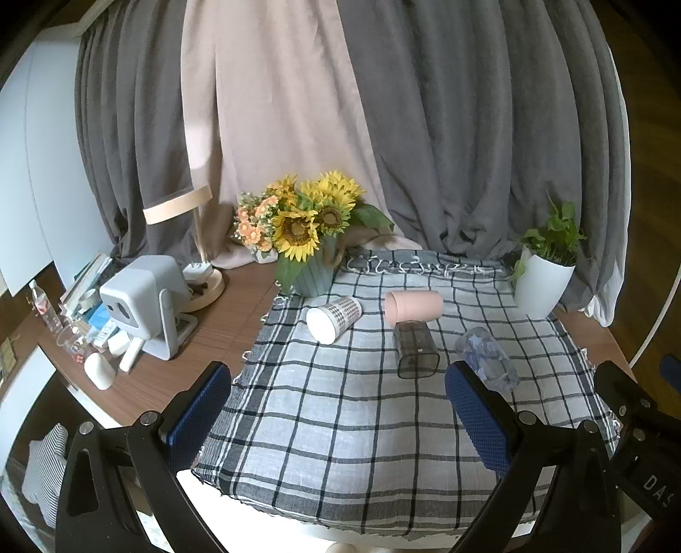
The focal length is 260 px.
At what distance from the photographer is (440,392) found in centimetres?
37.3

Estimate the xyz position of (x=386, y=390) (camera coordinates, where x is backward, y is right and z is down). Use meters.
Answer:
(-0.391, 0.077, 0.162)

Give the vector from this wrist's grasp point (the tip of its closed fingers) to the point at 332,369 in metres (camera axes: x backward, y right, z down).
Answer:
(-0.302, -0.010, 0.104)

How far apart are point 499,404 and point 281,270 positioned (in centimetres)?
46.2

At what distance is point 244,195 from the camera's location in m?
0.434

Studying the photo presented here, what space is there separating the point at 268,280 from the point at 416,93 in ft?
1.930

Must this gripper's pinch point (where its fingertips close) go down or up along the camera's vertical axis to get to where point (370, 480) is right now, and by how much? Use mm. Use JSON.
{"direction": "down", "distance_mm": 214}

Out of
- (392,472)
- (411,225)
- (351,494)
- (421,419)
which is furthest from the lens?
(411,225)

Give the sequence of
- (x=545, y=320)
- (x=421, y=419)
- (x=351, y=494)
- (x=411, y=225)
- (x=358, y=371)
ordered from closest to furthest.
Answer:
(x=351, y=494)
(x=421, y=419)
(x=358, y=371)
(x=545, y=320)
(x=411, y=225)

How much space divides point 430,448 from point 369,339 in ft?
0.782

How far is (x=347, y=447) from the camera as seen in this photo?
314 millimetres

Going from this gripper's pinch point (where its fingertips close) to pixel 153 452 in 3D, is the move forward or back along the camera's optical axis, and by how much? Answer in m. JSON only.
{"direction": "back", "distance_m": 0.081}

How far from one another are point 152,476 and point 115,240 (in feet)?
3.882

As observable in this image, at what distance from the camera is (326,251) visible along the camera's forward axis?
0.539 m

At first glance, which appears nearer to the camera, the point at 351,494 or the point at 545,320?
the point at 351,494

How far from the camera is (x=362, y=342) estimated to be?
48.5 centimetres

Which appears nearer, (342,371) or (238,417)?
(238,417)

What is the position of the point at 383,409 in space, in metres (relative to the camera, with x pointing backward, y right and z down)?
(-0.362, 0.069, 0.182)

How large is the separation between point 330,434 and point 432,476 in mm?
157

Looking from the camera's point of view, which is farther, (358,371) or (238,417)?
(358,371)

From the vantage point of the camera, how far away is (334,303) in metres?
0.490

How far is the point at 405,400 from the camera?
14.57 inches

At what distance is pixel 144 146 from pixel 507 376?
1.023 meters

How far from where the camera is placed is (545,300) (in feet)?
1.470

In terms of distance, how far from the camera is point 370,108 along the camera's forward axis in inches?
20.37

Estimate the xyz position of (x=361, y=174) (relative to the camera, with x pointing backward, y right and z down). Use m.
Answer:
(-0.580, 0.056, -0.272)

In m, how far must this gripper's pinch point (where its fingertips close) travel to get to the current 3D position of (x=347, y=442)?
0.263
